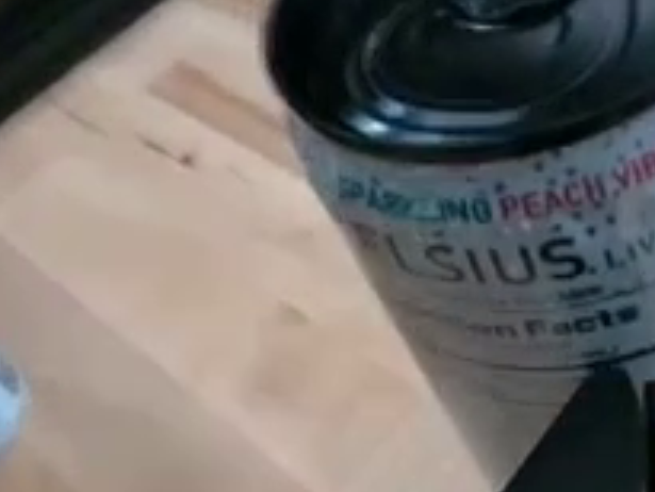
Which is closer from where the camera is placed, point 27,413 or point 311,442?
point 311,442

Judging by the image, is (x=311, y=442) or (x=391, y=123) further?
(x=311, y=442)

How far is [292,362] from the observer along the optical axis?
360 mm

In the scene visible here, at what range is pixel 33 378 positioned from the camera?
1.330 ft

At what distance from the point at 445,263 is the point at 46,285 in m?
0.359

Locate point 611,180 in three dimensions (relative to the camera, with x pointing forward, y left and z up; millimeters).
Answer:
(87, -25, 6)

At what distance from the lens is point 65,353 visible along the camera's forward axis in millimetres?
408

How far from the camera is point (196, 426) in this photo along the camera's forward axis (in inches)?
14.11

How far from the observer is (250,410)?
353 mm

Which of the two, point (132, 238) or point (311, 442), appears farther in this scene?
point (132, 238)

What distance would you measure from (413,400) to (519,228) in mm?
242

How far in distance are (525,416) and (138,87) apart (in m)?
0.423

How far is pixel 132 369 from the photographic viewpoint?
0.389 m

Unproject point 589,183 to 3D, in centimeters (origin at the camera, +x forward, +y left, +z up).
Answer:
(8.7, -2.3, 0.5)

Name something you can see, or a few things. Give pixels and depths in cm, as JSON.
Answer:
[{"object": "can", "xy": [592, 269], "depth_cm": 9.4}]

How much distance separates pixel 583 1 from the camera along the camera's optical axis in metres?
0.097

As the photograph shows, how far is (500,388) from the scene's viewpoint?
0.112 meters

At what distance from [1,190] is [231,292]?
15.2 centimetres
